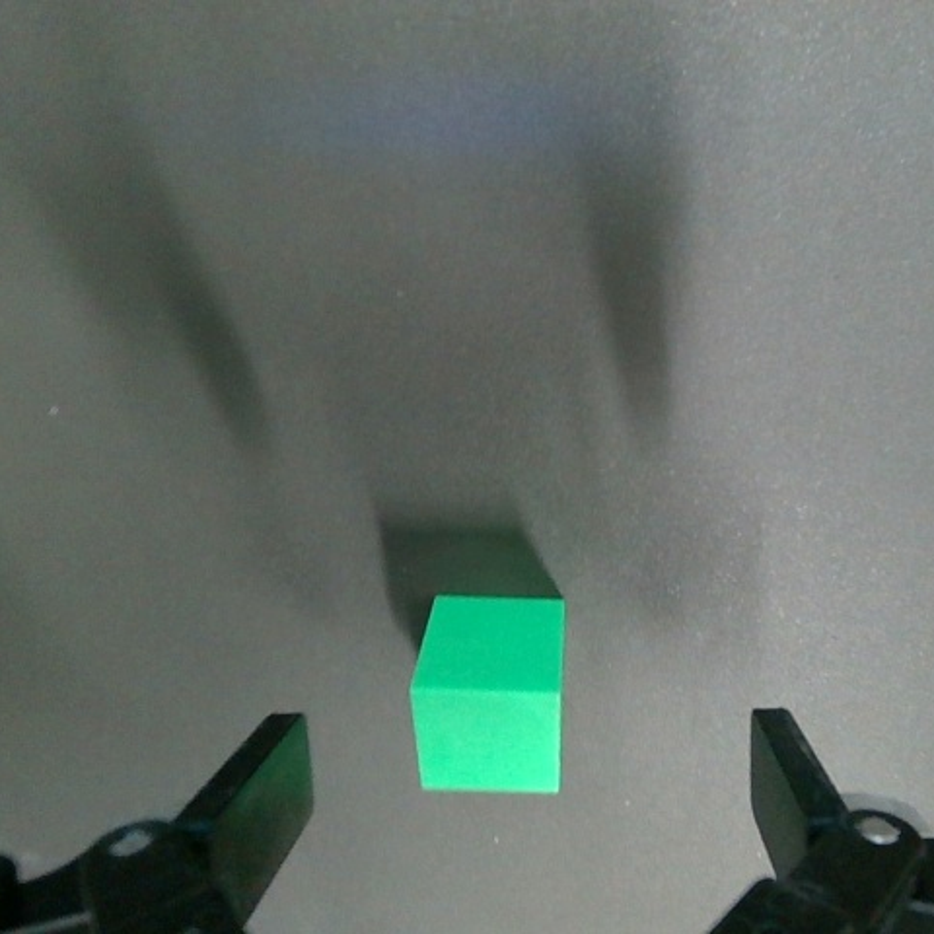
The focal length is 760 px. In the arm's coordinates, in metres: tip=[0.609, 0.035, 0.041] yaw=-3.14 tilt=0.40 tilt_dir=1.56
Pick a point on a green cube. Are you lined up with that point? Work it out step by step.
Green cube: at (491, 697)
Going straight down, the gripper lands at: (535, 719)
Error right in the picture ~ -0.010 m
Error up in the picture ~ 0.007 m
Picture right, in the arm's axes = (cos(yaw), sin(yaw)) = (cos(-3.14), sin(-3.14)) = (-1.000, -0.002)
Picture up, in the arm's axes = (-sin(yaw), cos(yaw)) = (0.002, -1.000)
Move = error right * picture right + error up * picture up = -0.010 * (-1.000, -0.002) + 0.007 * (0.002, -1.000) = (0.010, -0.007) m
Target = tip + move = (0.609, 0.035) + (0.010, -0.007) = (0.619, 0.028) m
Distance to move = sqrt(0.010**2 + (-0.007)**2) = 0.012 m
Lined up (within 0.02 m)? 0.012 < 0.02, so yes
